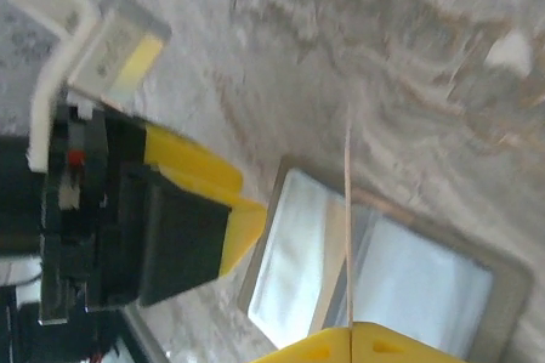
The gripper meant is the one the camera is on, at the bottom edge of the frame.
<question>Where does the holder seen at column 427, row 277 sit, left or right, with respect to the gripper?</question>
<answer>right</answer>
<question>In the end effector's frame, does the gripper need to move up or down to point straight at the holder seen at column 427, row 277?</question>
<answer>down</answer>
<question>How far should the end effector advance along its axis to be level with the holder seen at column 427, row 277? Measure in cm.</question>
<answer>10.2</answer>
